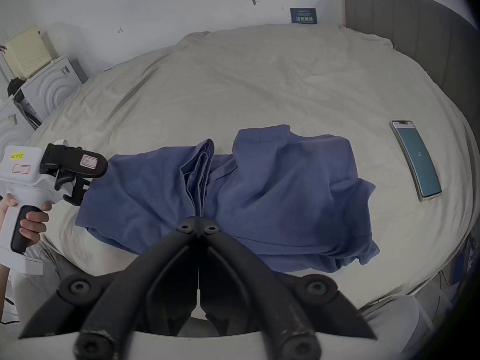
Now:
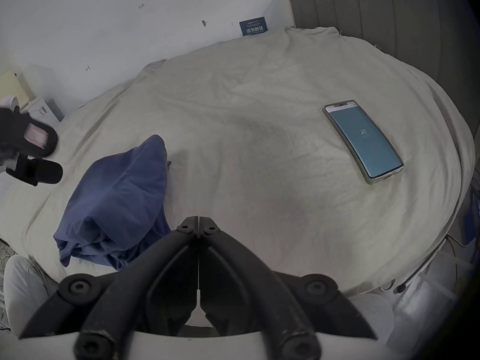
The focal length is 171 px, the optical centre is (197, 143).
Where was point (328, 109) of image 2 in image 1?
[394, 124]
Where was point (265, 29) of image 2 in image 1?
[314, 21]
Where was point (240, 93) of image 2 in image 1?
[313, 85]
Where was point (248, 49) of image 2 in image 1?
[305, 39]
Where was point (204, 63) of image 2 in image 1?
[259, 42]
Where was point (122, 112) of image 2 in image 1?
[167, 80]
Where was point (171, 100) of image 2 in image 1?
[232, 75]
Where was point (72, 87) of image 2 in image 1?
[100, 48]
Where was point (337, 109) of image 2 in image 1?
[401, 127]
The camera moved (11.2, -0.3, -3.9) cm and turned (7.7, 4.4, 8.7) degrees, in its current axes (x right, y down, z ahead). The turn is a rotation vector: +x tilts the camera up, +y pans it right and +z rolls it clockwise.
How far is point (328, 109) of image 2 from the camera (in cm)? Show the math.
Same point in image 1: (394, 124)
Lens distortion: too large to triangulate
Depth ≈ 24.4 cm
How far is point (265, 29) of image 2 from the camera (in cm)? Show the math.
Same point in image 1: (314, 21)
Lens distortion: too large to triangulate
Depth ≈ 92.2 cm
